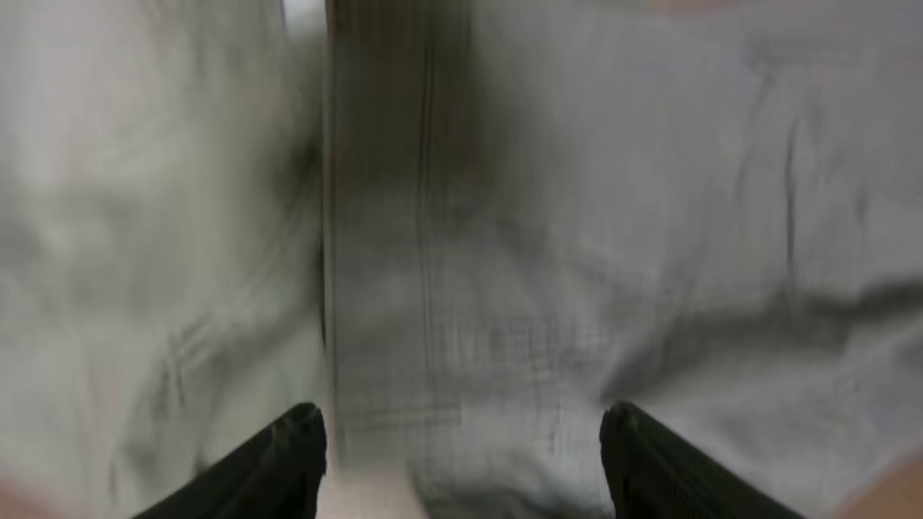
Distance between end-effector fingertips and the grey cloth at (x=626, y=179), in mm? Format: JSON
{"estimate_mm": 224}

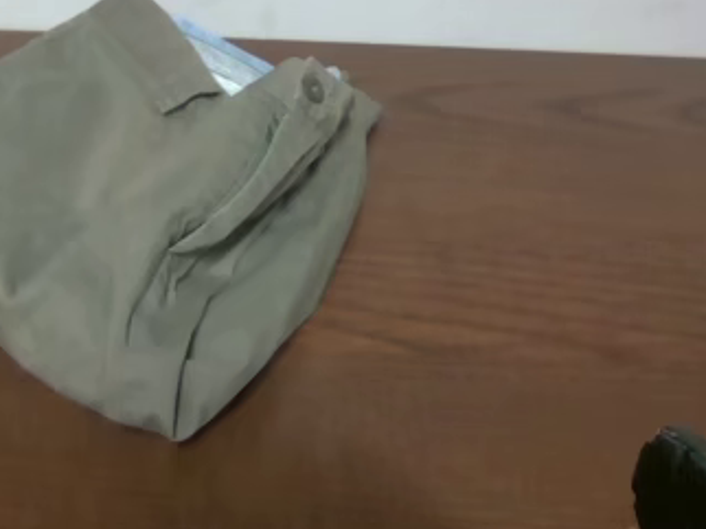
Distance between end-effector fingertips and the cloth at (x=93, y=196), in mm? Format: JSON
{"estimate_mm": 303}

